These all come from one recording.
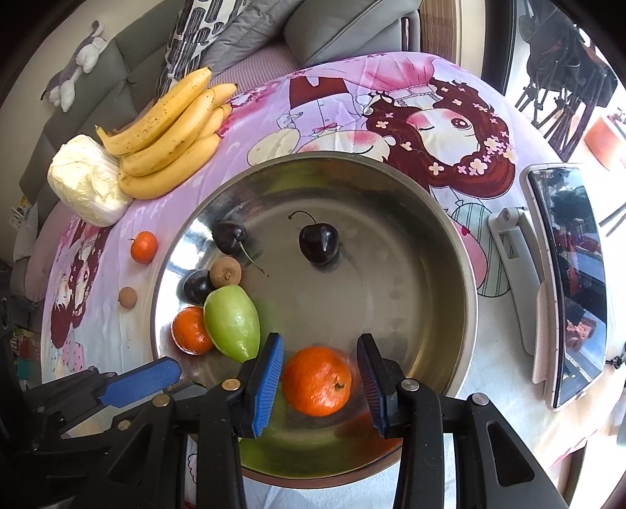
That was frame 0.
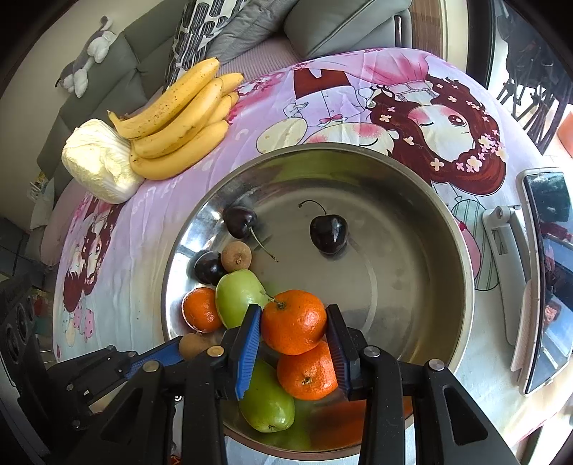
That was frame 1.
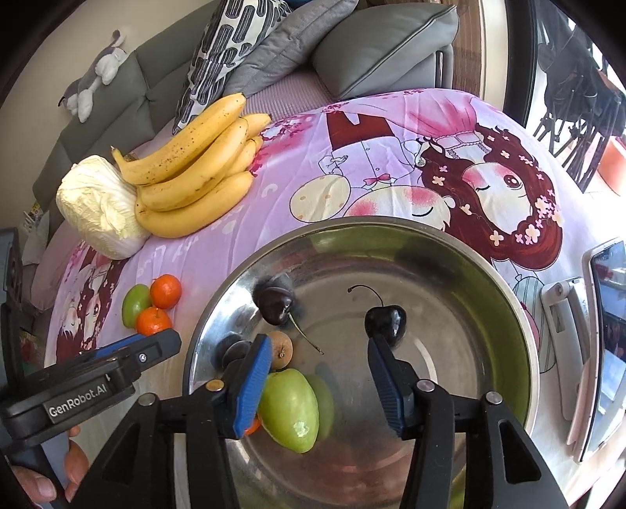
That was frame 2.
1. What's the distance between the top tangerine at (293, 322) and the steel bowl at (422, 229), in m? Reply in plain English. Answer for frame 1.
It comes to 0.105 m.
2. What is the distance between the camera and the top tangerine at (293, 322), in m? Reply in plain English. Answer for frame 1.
Close to 0.103 m.
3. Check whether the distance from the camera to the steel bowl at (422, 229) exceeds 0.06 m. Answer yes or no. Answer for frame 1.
Yes.
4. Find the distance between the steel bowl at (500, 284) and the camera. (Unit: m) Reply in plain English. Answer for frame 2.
That's 0.113 m.
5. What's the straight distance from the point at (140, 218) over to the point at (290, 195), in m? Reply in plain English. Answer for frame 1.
Looks like 0.232 m.
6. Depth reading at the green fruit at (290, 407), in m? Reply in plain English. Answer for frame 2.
Approximately 0.118 m.
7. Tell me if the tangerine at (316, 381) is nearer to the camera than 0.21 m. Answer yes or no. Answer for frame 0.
Yes.
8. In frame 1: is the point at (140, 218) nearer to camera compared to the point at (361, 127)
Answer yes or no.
No.
